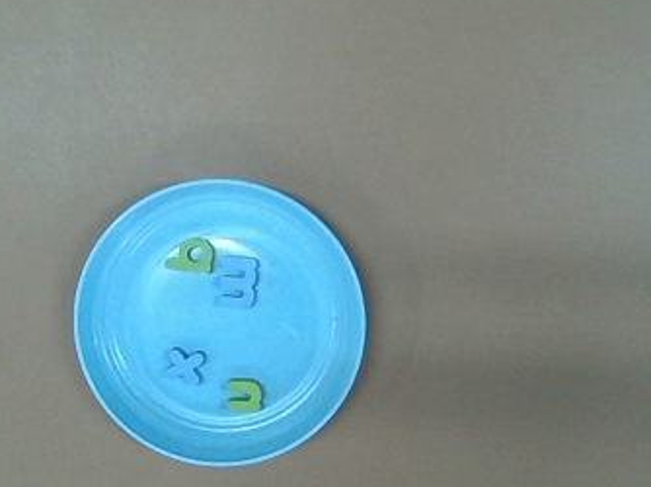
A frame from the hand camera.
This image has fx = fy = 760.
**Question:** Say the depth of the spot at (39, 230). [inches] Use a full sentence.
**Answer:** In camera coordinates, the spot at (39, 230) has a depth of 20.9 in.

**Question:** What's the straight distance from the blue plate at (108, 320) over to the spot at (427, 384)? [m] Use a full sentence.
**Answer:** distance from the blue plate at (108, 320) to the spot at (427, 384) is roughly 0.232 m

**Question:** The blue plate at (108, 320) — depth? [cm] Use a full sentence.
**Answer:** The blue plate at (108, 320) lies at roughly 52.6 cm from the camera.

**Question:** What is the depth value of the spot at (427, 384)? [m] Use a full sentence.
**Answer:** The distance between the lens and the spot at (427, 384) is 0.543 m.

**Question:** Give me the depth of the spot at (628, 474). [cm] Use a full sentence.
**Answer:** From where the picture was taken, the spot at (628, 474) is about 55.1 cm away.

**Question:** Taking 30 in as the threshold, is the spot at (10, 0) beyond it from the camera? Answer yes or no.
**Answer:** No

